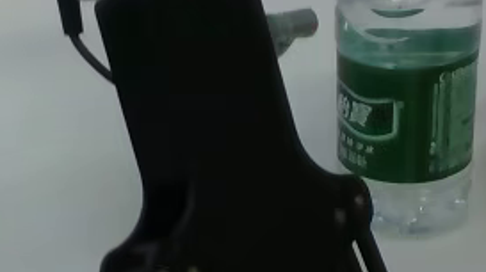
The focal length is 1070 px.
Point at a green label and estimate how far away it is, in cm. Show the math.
Location: (408, 120)
Edge pixels: (337, 118), (474, 118)
Span in the image = 474 − 337 = 137 px
Physical span ≈ 5.7 cm
Distance = focal length × physical span / span in the image = 1070 × 5.7 / 137 = 44.5 cm
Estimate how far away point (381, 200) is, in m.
0.472
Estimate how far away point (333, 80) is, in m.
0.640
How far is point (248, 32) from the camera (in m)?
0.299
